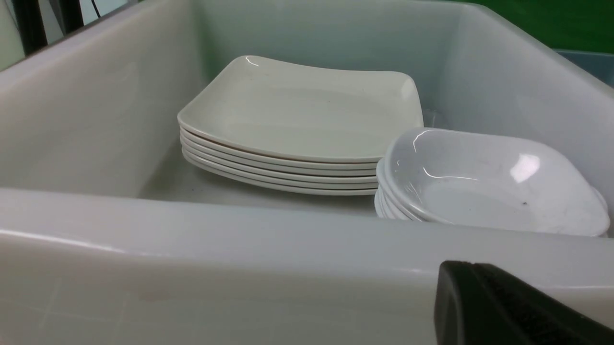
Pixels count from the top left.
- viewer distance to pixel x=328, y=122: 0.474 m.
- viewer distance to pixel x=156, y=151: 0.439 m.
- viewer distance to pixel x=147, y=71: 0.419 m.
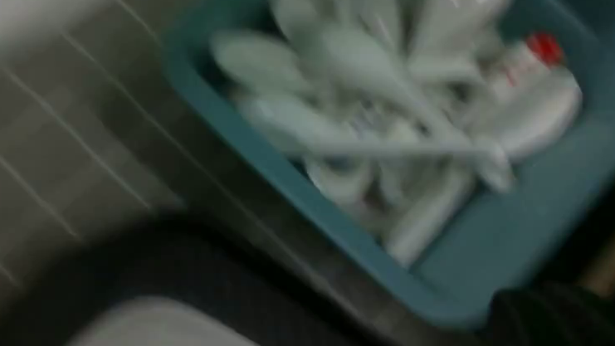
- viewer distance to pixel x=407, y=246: 0.432 m.
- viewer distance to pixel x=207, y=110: 0.355 m.
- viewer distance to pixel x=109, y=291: 0.392 m.
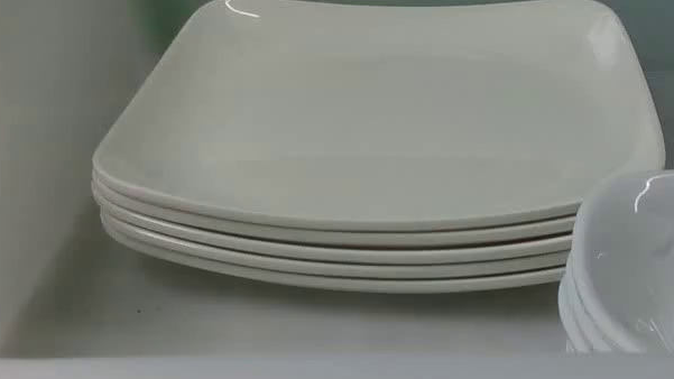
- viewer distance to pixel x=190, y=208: 0.393 m.
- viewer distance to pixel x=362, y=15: 0.564 m.
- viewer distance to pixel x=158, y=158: 0.447 m.
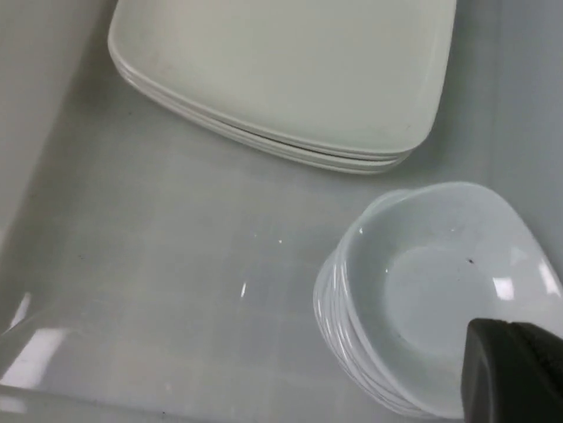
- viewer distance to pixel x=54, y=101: 0.381 m.
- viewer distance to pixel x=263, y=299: 0.364 m.
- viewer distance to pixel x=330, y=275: 0.308 m.
